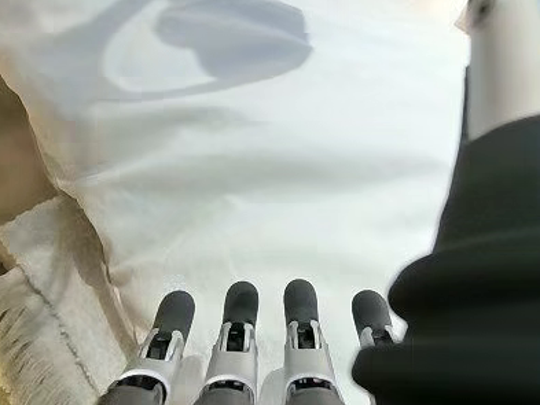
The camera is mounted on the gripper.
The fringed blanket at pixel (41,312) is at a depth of 28 centimeters.
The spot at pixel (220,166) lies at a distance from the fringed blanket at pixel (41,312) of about 16 centimeters.
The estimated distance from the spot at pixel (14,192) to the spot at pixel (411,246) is 34 centimeters.
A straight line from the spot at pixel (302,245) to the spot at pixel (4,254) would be 27 centimeters long.
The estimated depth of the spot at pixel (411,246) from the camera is 22 centimeters.
